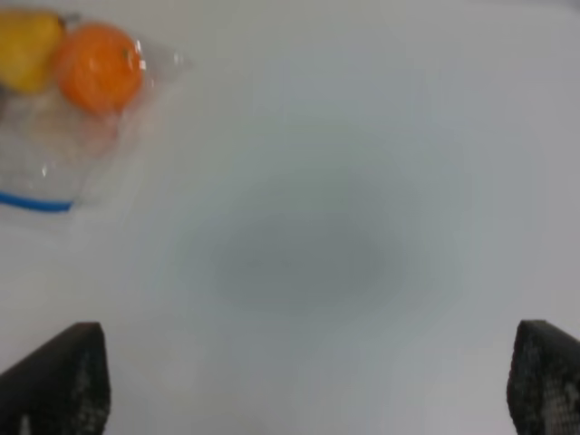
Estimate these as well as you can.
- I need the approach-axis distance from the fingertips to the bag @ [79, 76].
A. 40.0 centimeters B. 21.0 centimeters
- A.
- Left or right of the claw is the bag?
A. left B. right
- A.
